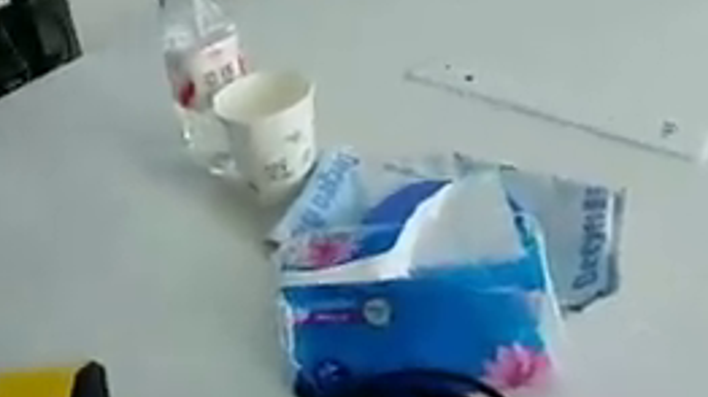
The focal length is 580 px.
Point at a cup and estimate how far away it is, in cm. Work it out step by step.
Pixel: (255, 95)
Edges: (232, 149), (312, 116)
Size in the image = √((312 - 232)² + (149 - 116)²) = 87 px
Physical size ≈ 6.1 cm
Depth = focal length · physical size / size in the image = 580 · 6.1 / 87 = 40.7 cm
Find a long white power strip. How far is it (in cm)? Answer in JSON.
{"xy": [628, 122], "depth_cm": 48.3}
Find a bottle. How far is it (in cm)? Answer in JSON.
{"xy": [201, 41], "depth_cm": 39.5}
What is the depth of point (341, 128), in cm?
50.1
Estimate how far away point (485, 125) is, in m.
0.494
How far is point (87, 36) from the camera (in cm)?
179.0
